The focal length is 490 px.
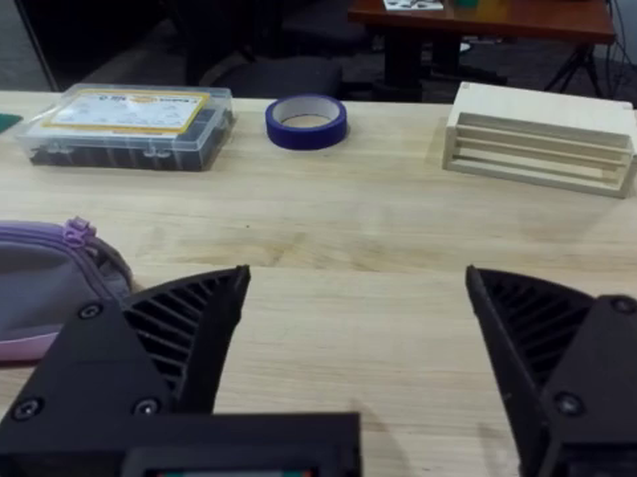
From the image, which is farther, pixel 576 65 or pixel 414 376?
pixel 576 65

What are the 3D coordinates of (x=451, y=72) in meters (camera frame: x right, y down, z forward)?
(0.671, -0.839, 2.386)

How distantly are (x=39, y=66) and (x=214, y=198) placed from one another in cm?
305.3

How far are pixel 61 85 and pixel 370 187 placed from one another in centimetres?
272.2

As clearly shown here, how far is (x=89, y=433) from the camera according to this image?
104 mm

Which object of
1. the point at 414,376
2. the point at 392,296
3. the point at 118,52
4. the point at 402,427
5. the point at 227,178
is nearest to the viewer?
the point at 402,427

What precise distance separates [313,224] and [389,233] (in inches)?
2.81

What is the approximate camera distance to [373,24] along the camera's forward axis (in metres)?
1.313

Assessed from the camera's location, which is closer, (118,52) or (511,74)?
(511,74)

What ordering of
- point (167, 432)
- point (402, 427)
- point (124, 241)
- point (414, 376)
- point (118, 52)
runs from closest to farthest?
point (167, 432)
point (402, 427)
point (414, 376)
point (124, 241)
point (118, 52)

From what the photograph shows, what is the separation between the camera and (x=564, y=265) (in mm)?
401

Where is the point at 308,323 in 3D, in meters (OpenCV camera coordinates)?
(-0.007, 0.065, 0.369)

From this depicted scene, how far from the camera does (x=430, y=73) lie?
7.754 ft

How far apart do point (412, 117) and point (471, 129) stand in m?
0.131

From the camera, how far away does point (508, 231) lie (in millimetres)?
438

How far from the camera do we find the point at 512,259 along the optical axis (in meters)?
0.409

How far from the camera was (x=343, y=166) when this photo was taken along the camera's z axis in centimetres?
53.0

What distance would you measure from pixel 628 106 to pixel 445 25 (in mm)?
844

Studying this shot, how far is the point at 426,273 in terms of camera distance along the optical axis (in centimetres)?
40.2

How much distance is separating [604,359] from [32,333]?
0.348 m

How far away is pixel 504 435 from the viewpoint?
29.5 centimetres

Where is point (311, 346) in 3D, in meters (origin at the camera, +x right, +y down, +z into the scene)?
(-0.005, 0.078, 0.353)

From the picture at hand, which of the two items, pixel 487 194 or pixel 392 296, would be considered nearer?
pixel 392 296
